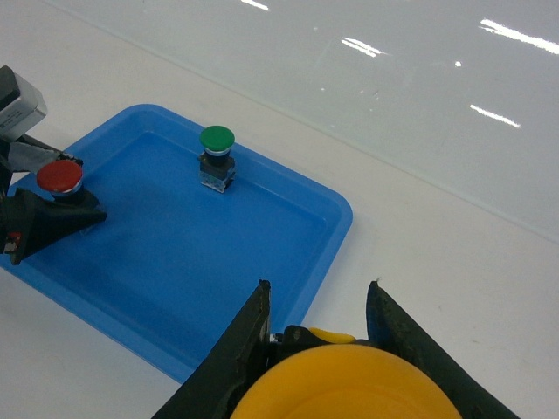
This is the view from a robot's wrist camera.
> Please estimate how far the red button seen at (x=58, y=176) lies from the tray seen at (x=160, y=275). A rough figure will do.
about 5 inches
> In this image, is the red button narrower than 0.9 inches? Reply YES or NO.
NO
